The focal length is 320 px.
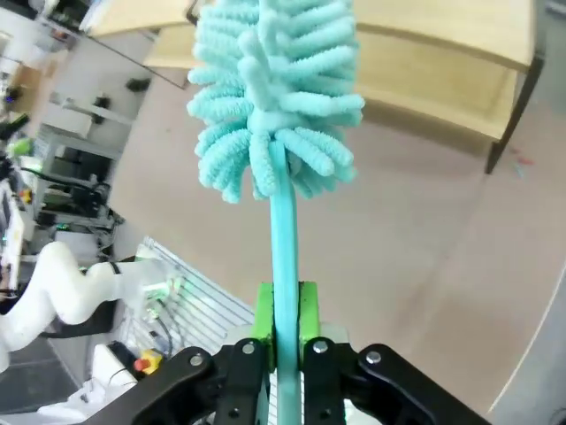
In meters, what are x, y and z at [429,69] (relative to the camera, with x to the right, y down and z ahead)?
(0.209, -0.213, 0.391)

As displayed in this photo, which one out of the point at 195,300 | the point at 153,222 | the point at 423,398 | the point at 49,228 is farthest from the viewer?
the point at 49,228

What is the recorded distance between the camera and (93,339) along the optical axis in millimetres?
2511

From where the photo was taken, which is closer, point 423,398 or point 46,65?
point 423,398

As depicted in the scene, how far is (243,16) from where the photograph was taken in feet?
0.382

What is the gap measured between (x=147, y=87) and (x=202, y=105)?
8.751ft

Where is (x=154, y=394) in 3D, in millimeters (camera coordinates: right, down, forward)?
(-38, 51, 79)

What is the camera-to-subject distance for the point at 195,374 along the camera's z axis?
0.289 feet

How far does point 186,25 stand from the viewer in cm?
39.0

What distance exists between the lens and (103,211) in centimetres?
216.1

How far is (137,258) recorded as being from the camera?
3.394ft

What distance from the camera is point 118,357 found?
97.9 centimetres

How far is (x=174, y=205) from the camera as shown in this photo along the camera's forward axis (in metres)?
0.811

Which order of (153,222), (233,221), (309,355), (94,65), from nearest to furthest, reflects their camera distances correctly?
(309,355) < (233,221) < (153,222) < (94,65)

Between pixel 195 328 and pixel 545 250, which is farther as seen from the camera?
pixel 195 328

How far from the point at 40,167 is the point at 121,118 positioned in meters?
0.703

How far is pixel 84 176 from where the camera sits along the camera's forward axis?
2217mm

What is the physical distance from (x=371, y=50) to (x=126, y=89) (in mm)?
2730

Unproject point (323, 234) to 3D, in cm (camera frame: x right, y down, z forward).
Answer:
(7.8, 3.0, 61.5)

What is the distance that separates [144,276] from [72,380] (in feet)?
10.254

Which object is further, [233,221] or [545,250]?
[233,221]

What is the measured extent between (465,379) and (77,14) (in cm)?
553.1

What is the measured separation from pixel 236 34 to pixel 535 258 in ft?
1.854
